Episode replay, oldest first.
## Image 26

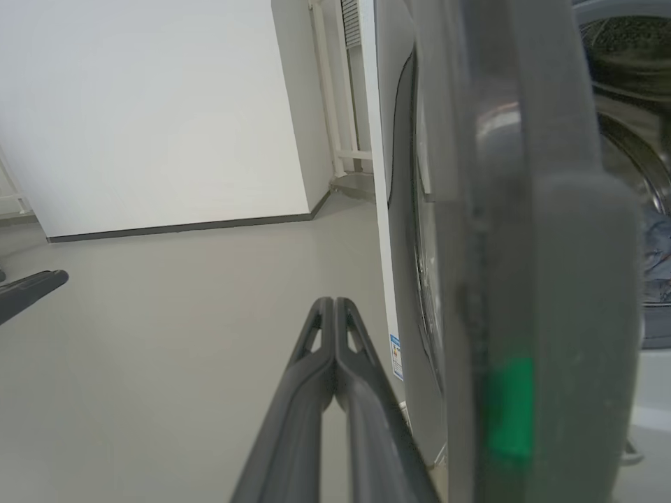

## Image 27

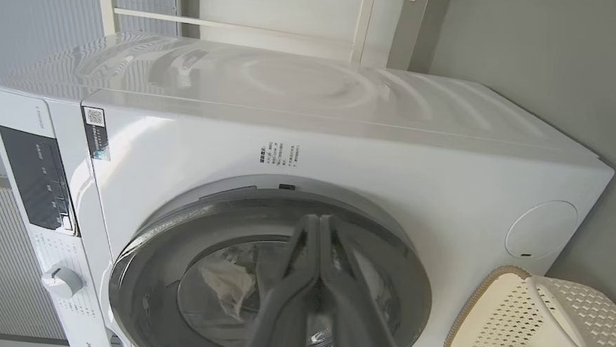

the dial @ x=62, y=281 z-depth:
50.0 cm
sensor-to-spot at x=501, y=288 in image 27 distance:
48.6 cm
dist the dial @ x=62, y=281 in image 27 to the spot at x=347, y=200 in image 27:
44.1 cm
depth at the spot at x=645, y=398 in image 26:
32.0 cm
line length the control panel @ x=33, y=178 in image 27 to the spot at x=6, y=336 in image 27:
215.6 cm
